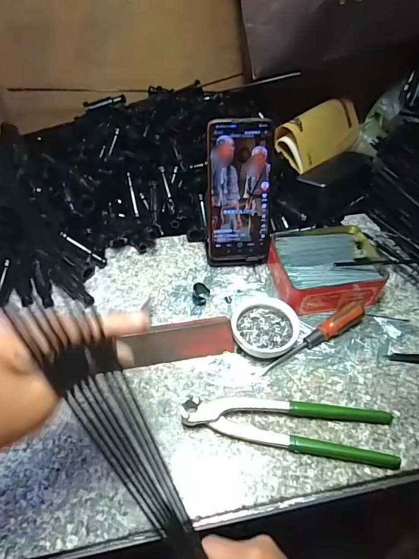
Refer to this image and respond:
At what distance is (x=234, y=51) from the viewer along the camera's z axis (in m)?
0.619

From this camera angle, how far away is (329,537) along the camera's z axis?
77.9 centimetres

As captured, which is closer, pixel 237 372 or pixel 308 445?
pixel 308 445

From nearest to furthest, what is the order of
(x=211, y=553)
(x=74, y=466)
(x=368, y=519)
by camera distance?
(x=211, y=553), (x=74, y=466), (x=368, y=519)

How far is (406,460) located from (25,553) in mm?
334

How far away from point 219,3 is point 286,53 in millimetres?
144

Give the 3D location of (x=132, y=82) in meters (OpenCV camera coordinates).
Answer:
(-0.124, -0.316, 0.612)

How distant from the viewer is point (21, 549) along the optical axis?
302 millimetres

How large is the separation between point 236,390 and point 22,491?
0.211 m

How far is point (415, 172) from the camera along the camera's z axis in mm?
555

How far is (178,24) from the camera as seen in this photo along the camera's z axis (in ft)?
1.894

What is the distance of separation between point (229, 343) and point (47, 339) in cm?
23.9

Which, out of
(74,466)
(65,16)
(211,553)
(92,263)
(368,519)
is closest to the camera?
(211,553)

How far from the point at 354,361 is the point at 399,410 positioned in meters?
0.064

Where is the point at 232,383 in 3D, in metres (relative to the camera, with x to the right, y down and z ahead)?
(0.025, 0.109, 0.400)

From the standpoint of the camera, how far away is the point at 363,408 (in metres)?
0.383

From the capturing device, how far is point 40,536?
0.307 metres

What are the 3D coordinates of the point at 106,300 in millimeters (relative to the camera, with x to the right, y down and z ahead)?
(-128, 26, 472)

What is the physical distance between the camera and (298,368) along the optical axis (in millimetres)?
412

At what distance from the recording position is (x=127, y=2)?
0.537 meters

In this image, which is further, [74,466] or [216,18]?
[216,18]

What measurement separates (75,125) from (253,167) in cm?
34.4

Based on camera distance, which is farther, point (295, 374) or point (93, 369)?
point (295, 374)
